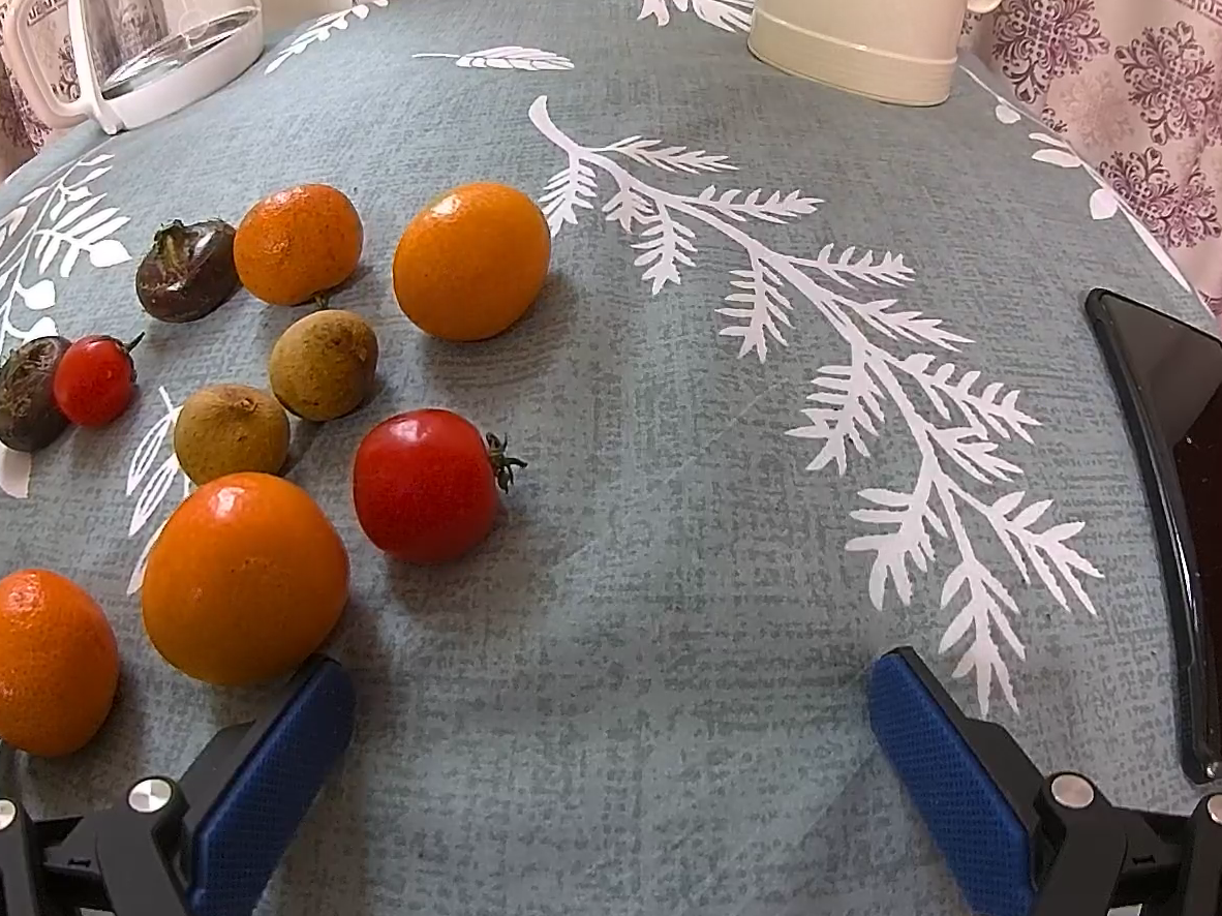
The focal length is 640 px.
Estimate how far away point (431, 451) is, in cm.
11.2
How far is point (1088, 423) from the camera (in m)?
0.14
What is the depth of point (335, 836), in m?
0.09
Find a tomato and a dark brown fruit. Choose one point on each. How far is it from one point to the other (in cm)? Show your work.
Tomato: pixel (428, 479), depth: about 11.1 cm
Dark brown fruit: pixel (187, 273), depth: about 16.2 cm
Difference in the image plane: about 12.0 cm
Depth difference = 16.2 - 11.1 = 5.1 cm
Straight-line distance = sqrt(difference in the image plane^2 + depth difference^2) = sqrt(12.0^2 + 5.1^2) = 13.0 cm
